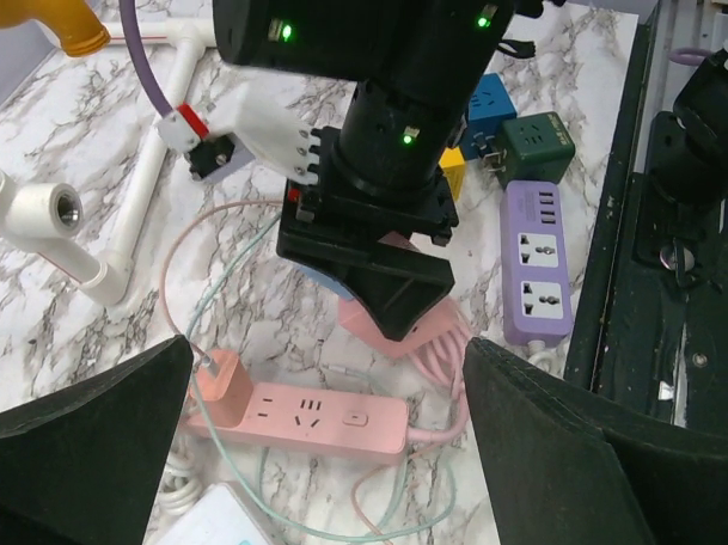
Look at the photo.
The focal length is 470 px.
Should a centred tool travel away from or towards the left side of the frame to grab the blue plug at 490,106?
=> away from
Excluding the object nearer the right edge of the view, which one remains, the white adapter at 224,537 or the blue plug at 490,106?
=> the white adapter
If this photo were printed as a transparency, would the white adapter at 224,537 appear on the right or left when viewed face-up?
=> left
